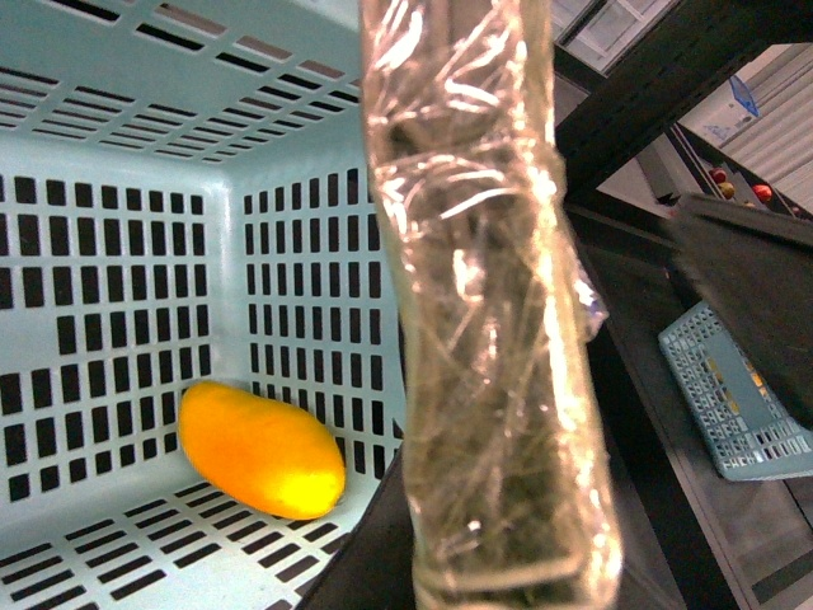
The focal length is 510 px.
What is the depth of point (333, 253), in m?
0.282
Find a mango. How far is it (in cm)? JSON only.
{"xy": [261, 451], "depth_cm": 26.3}
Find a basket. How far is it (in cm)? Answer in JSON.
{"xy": [114, 254], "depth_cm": 28.5}
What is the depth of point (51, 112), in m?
0.214
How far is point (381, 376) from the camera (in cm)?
27.5
